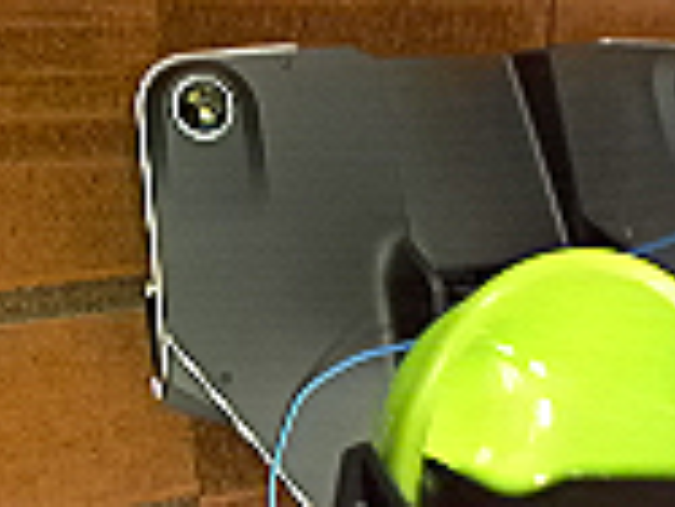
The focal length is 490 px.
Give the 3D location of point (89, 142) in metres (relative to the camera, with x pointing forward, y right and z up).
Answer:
(0.646, -0.341, 0.152)

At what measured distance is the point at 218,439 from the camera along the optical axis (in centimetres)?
69.3

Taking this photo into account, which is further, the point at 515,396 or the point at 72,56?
the point at 72,56

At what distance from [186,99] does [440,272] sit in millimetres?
263

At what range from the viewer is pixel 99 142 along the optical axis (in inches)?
25.58

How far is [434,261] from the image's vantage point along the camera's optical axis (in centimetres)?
46.0

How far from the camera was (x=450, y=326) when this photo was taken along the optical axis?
13.9 centimetres

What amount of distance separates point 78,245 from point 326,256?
40.3 centimetres

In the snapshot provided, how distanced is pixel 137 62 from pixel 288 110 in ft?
1.158

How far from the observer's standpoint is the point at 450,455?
149mm

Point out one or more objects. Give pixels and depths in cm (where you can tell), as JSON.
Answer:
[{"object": "lime-green bowl", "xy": [580, 369], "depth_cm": 14.8}, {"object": "thin blue cable", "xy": [305, 396]}]

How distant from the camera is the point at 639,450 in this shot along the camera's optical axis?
0.139 meters

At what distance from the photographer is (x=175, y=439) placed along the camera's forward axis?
67.6 cm

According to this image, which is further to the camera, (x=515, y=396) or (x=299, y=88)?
(x=299, y=88)

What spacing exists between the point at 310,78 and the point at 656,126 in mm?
383

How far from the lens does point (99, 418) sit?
2.133 ft

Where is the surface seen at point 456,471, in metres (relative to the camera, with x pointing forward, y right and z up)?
(0.121, 0.028, -0.053)
